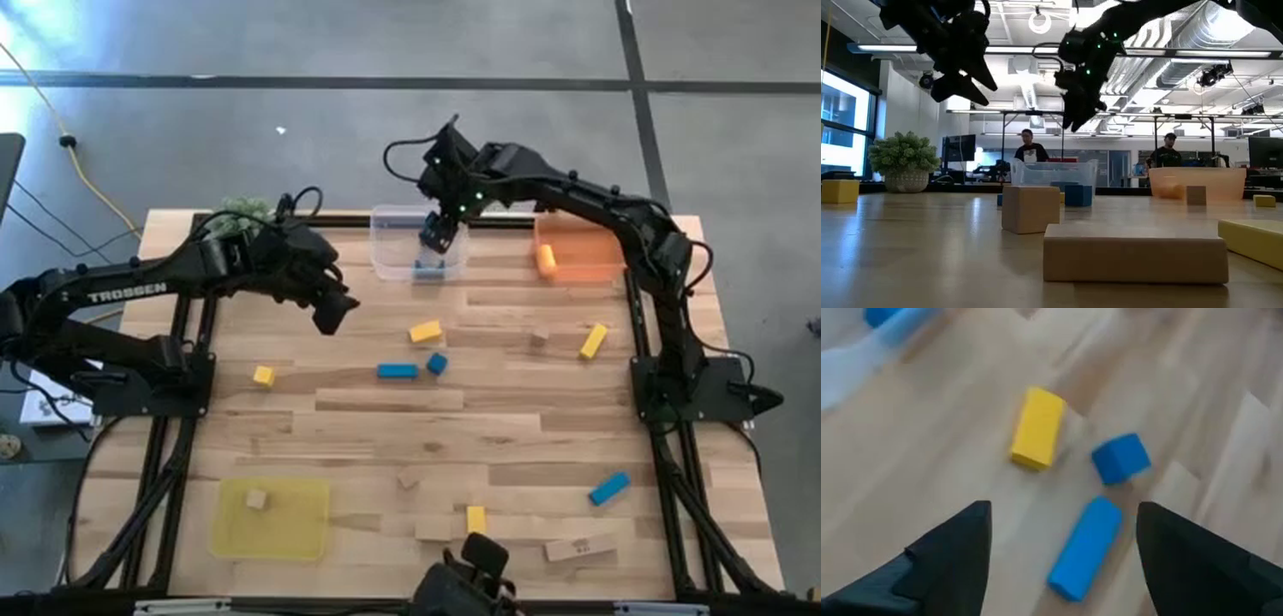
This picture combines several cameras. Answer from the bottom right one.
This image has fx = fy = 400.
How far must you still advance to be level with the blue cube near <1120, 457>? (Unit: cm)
About 19.2 cm.
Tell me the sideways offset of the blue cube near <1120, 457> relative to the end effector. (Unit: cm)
5.5 cm right.
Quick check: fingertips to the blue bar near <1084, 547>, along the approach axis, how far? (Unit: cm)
About 15.0 cm.
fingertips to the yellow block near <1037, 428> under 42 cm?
Yes.
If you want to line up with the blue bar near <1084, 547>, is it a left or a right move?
Right.
